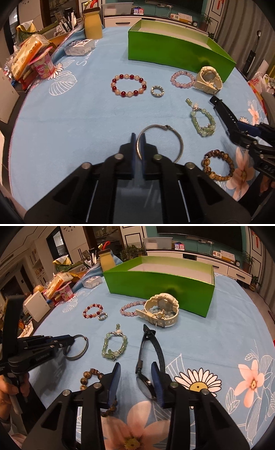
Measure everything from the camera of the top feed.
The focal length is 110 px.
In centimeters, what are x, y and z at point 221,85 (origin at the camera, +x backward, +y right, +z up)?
(-17.4, 18.5, 5.2)

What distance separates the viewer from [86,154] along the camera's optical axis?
11.1cm

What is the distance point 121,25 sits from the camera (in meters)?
1.303

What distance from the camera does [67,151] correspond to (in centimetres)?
10.9

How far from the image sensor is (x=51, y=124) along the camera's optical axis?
0.416 ft

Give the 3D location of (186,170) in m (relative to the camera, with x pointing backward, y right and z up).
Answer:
(-0.062, 0.036, -0.045)

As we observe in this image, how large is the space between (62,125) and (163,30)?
412 mm

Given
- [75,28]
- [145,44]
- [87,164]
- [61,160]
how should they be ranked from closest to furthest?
1. [87,164]
2. [61,160]
3. [145,44]
4. [75,28]

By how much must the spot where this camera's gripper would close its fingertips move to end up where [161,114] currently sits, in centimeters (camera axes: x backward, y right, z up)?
(-2.0, 3.5, 2.8)

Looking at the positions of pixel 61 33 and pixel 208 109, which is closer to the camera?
pixel 208 109

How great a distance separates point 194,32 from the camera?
0.890ft

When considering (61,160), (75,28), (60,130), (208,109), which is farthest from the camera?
(75,28)

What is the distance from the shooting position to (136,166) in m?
0.109

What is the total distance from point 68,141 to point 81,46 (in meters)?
0.242

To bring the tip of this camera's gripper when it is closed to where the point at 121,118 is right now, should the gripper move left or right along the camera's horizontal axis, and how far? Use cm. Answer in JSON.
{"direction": "left", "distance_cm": 2.1}

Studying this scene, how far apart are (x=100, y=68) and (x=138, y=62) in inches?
3.37

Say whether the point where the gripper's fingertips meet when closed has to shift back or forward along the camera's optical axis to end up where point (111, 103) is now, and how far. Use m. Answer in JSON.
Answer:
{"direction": "forward", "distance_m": 0.025}

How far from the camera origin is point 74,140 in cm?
11.9

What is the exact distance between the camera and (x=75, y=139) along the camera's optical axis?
4.74 inches

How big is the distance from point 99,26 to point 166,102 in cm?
37.2

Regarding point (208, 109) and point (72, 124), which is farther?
point (208, 109)

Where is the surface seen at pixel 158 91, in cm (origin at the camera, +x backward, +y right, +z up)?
(-17.6, 3.5, 3.1)

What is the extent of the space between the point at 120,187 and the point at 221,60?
0.306m

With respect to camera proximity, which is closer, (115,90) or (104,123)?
(104,123)

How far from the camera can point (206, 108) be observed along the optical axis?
0.164m

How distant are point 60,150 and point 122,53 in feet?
0.829

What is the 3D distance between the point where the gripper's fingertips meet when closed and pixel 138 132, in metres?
0.005
